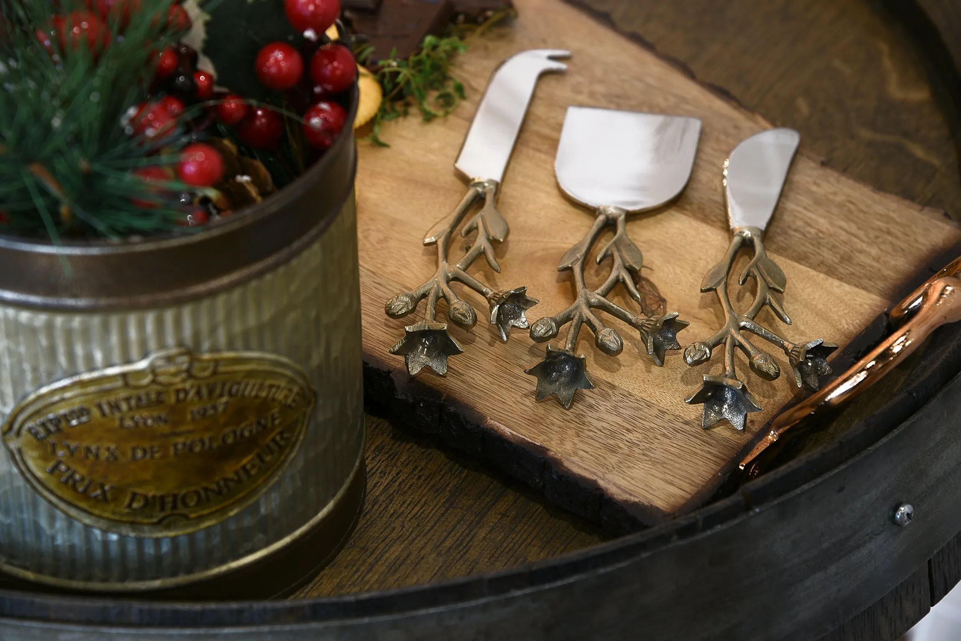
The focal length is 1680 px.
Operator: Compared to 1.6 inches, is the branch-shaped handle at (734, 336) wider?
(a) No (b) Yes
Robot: b
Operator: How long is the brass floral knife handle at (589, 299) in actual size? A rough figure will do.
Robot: 3 inches
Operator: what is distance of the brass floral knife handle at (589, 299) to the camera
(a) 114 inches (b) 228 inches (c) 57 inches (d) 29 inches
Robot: d
